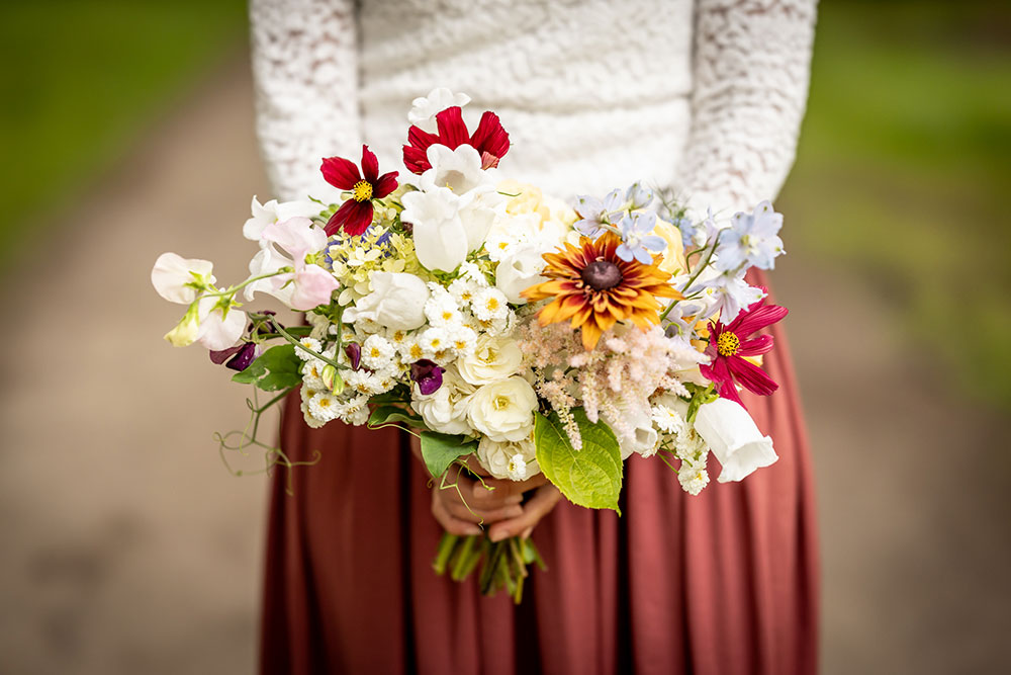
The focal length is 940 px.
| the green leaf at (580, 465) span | 81 millimetres |
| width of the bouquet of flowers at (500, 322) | 399 millimetres |
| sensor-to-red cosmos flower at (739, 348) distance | 595 millimetres |
